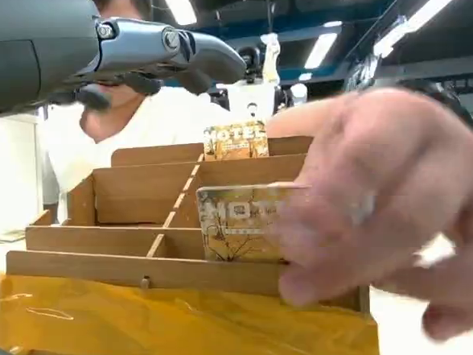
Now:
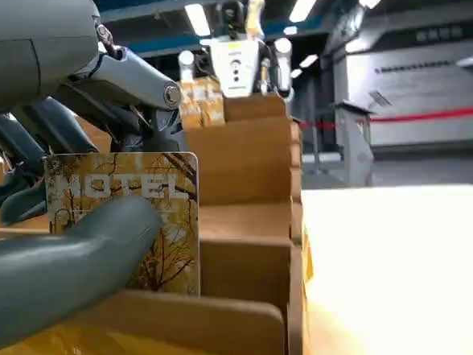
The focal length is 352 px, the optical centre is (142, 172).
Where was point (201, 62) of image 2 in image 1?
[218, 104]
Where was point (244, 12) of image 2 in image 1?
[261, 58]
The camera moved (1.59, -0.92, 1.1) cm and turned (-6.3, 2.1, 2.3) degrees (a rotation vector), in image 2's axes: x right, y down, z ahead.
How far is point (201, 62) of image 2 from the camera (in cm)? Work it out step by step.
Same point in image 1: (218, 104)
Lens distortion: small
Corrected for the turn = (218, 104) rotated by (6.3, -2.1, -2.3) degrees = (203, 61)
Parallax in x = 203 - 201 = 2 px, too small to triangulate
Estimated depth ≈ 212.0 cm
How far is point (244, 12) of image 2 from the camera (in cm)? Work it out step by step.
Same point in image 1: (261, 58)
Lens distortion: small
Corrected for the turn = (261, 58) rotated by (6.3, -2.1, -2.3) degrees = (246, 10)
Parallax in x = 246 - 244 = 2 px, too small to triangulate
Estimated depth ≈ 208.5 cm
